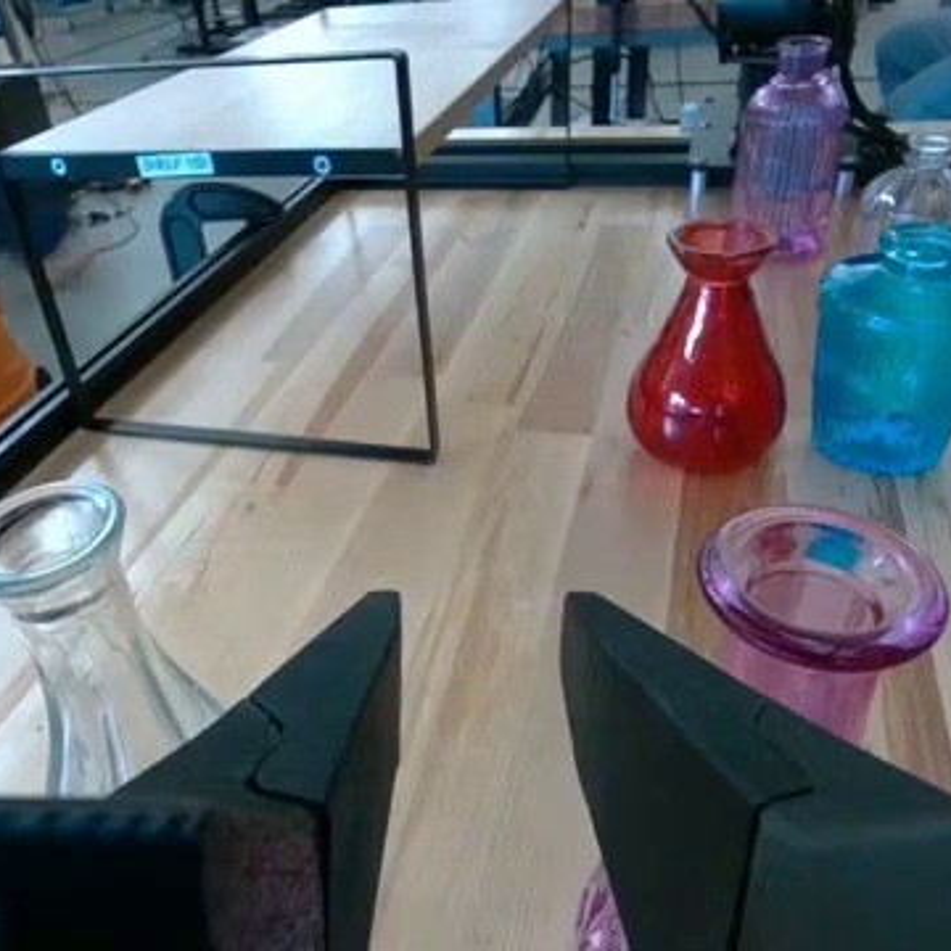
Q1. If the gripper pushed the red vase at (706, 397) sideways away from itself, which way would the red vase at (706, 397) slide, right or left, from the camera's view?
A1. Right.

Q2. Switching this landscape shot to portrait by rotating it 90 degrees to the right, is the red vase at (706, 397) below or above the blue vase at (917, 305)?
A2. Above.

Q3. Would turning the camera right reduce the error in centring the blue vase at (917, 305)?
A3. Yes.

